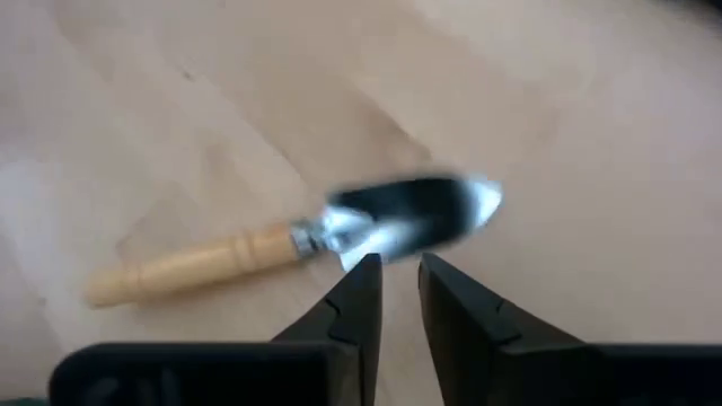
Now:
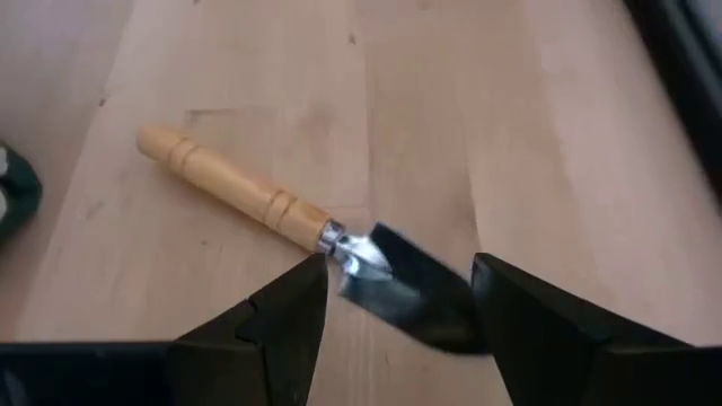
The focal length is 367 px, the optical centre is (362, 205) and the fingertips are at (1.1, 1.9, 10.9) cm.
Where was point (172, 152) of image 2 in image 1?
[124, 285]
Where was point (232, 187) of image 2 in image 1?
[195, 268]
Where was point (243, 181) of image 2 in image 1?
[197, 256]
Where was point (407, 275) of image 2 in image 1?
[383, 212]
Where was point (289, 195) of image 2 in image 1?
[242, 235]
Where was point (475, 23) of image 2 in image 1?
out of view
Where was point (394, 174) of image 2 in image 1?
[307, 146]
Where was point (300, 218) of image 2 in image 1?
[268, 242]
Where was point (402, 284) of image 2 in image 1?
[385, 222]
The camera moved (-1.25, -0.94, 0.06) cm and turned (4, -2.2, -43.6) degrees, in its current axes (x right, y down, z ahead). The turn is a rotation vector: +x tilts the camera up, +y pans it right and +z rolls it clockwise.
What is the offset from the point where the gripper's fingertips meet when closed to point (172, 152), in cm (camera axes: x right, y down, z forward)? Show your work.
Match in image 1: (124, 285)
Lens distortion: small
Without the rotation = (124, 285) rotated by (-4, 2.2, 43.6) degrees = (144, 129)
Shift in x = 144 - 172 = -28 px
Pixels from centre = 144 - 362 = -218 px
Depth = (focal length × move right - pixels from centre × move ahead) / shift = (367 × (-1.25) - (-218) × 0.06) / (-28) = (-458.75 - (-13.08)) / (-28) = -445.67 / (-28) = 15.9 cm
Right of the camera = (x - centre x) × depth / focal length = (172 - 362) × 15.9 / 367 = -8.2 cm
Down from the camera = (y - centre y) × depth / focal length = (152 - 205) × 15.9 / 367 = -2.3 cm
From the fingertips = (right, down, depth) - fingertips = (-8.2, -2.3, 15.9) - (1.1, 1.9, 10.9) = (-9.3, -4.2, 5.0) cm
Would closing now pinch that exact spot? no
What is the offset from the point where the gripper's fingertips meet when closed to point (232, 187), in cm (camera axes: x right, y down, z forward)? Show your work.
Match in image 1: (195, 268)
Lens distortion: small
Without the rotation = (195, 268) rotated by (-4, 2.2, 43.6) degrees = (204, 165)
Shift in x = 204 - 232 = -28 px
Pixels from centre = 204 - 362 = -158 px
Depth = (focal length × move right - pixels from centre × move ahead) / shift = (367 × (-1.25) - (-158) × 0.06) / (-28) = (-458.75 - (-9.48)) / (-28) = -449.27 / (-28) = 16.0 cm
Right of the camera = (x - centre x) × depth / focal length = (232 - 362) × 16.0 / 367 = -5.7 cm
Down from the camera = (y - centre y) × depth / focal length = (187 - 205) × 16.0 / 367 = -0.8 cm
From the fingertips = (right, down, depth) - fingertips = (-5.7, -0.8, 16.0) - (1.1, 1.9, 10.9) = (-6.8, -2.7, 5.1) cm
Would closing now pinch that exact spot? no
